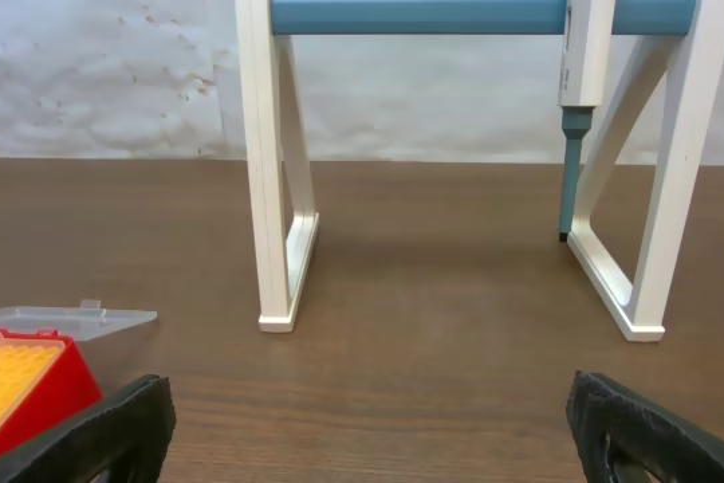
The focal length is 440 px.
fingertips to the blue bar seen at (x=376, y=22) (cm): 24.3
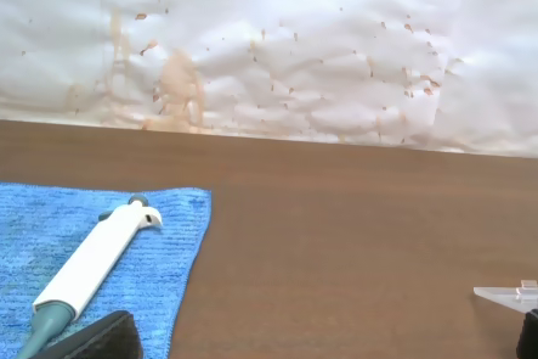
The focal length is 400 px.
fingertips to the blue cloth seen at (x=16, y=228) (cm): 38.7
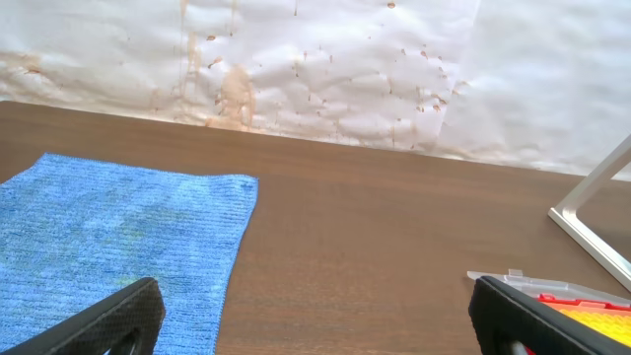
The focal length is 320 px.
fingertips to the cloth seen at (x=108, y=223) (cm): 33.1
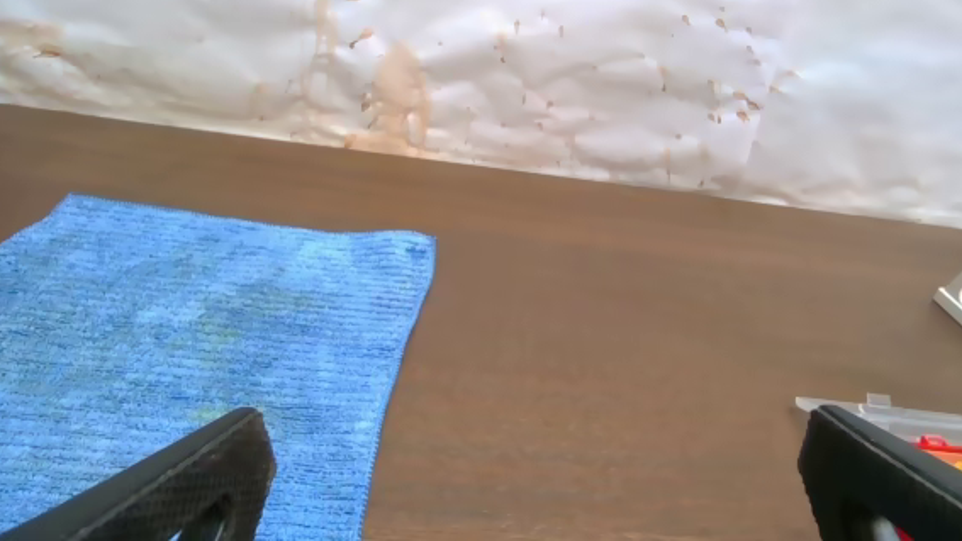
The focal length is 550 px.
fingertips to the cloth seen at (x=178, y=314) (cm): 33.1
